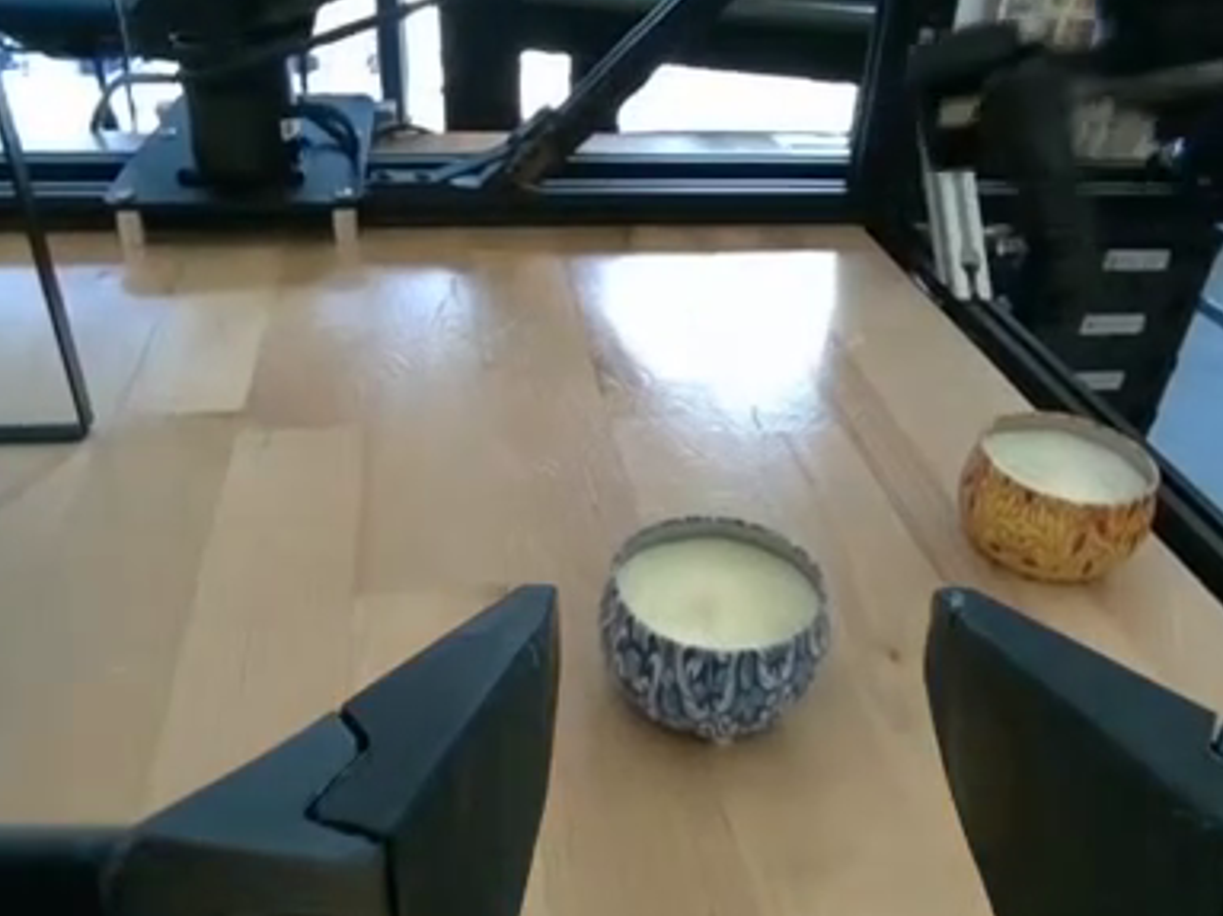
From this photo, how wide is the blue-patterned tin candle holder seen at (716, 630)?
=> I'd estimate 5.9 centimeters.
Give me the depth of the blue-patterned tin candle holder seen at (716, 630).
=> Depth: 27.0 centimeters.
